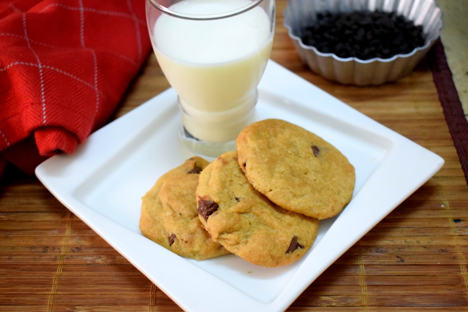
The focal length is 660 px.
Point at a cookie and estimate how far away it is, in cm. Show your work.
Location: (250, 217)
Endpoints: (200, 178), (300, 257)
Size in pixels = sqrt((300 - 200)**2 + (257 - 178)**2) = 127 px
Physical size ~ 7.1 cm
Distance = focal length * physical size / size in pixels = 660 * 7.1 / 127 = 36.9 cm
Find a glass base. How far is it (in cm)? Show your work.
Location: (205, 145)
Endpoints: (180, 138), (234, 149)
Size in pixels = sqrt((234 - 180)**2 + (149 - 138)**2) = 55 px
Physical size ~ 3.8 cm
Distance = focal length * physical size / size in pixels = 660 * 3.8 / 55 = 45.6 cm
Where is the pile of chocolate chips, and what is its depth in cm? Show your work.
Location: (363, 34)
Endpoints: (302, 32), (423, 36)
Size in pixels = sqrt((423 - 302)**2 + (36 - 32)**2) = 121 px
Physical size ~ 9.2 cm
Distance = focal length * physical size / size in pixels = 660 * 9.2 / 121 = 50.2 cm
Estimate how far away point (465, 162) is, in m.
0.433
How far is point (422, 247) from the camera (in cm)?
39.1
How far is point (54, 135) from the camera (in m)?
0.413
